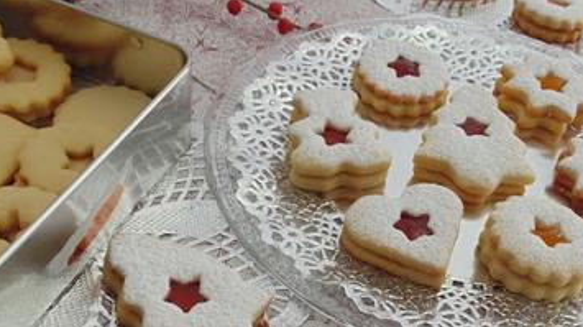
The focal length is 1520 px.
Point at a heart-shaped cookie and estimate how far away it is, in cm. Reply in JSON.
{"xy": [406, 232], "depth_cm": 57.7}
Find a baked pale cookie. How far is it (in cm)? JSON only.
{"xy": [184, 308], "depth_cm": 53.6}
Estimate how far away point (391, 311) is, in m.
0.56
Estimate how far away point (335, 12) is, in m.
0.72
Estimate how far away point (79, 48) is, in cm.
62.1
